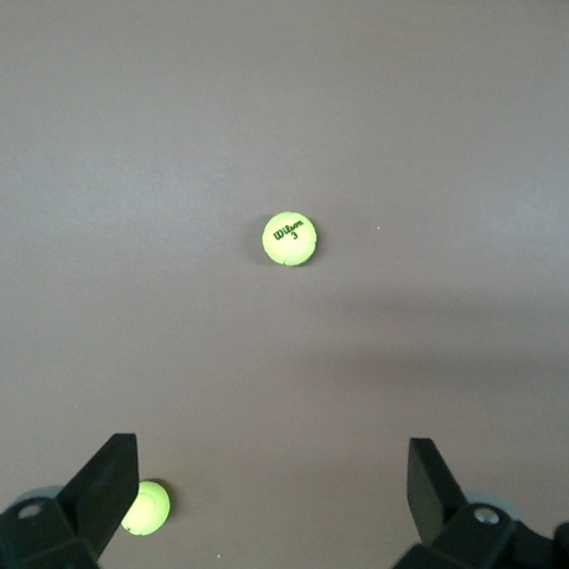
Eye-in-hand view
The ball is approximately 6.9cm in width.
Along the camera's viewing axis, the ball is 57.2cm out.
